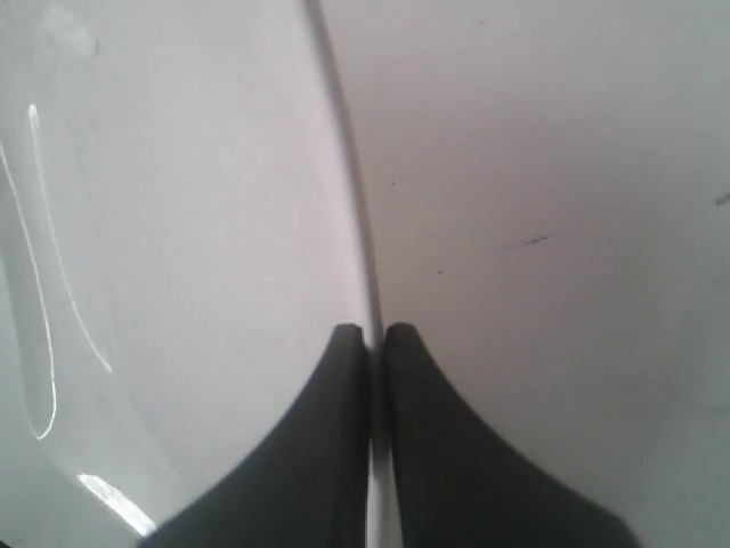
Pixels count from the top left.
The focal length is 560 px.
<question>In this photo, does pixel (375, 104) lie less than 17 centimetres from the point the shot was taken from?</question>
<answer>no</answer>
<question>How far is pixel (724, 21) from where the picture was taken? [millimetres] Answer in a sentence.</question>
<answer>The range from the camera to pixel (724, 21) is 183 millimetres.</answer>
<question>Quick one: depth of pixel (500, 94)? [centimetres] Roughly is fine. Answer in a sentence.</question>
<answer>The z-distance from the camera to pixel (500, 94) is 20 centimetres.</answer>
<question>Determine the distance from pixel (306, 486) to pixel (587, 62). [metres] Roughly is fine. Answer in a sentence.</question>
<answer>distance from pixel (306, 486) to pixel (587, 62) is roughly 0.18 metres</answer>
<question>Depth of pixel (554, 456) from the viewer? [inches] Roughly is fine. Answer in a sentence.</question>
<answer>Looking through the camera, pixel (554, 456) is about 8 inches away.</answer>
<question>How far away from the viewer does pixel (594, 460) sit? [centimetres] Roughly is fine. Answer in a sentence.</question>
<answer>The depth of pixel (594, 460) is 20 centimetres.</answer>
